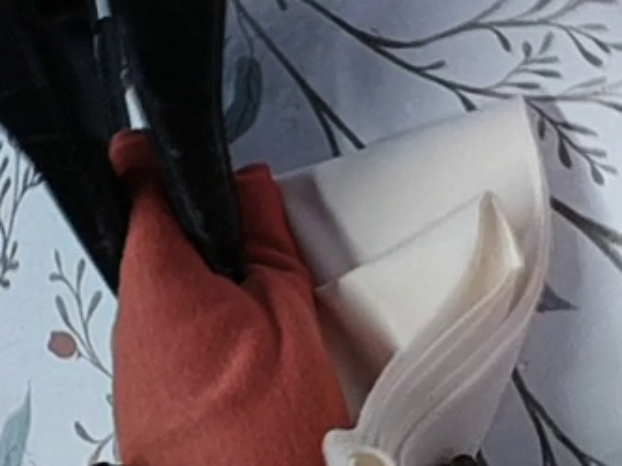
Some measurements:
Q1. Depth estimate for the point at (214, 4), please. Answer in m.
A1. I'd say 0.083 m.

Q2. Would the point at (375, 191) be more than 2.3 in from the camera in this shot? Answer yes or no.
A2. Yes

